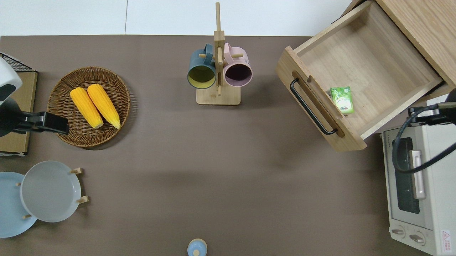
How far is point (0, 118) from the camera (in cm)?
38.0
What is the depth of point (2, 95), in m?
0.355
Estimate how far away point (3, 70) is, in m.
0.351
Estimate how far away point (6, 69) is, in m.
0.353
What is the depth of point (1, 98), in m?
0.356
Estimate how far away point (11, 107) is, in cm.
39.9
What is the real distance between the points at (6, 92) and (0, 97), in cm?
1.0
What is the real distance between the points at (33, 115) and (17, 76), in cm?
10.6
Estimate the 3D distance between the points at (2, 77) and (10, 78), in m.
0.009
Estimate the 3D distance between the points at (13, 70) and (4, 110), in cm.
7.2
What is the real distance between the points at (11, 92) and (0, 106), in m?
0.042
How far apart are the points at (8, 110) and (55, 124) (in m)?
0.073
